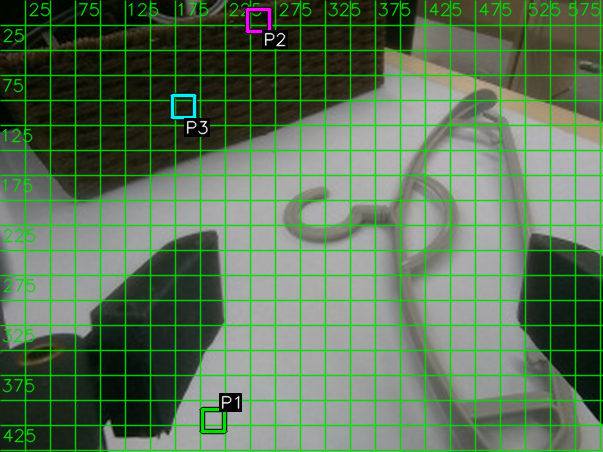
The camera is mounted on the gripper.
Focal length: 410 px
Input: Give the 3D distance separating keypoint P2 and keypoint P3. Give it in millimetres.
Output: 105 mm
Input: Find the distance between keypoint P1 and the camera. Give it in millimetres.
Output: 212 mm
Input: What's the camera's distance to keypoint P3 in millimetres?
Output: 378 mm
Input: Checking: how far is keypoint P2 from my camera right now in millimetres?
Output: 377 mm
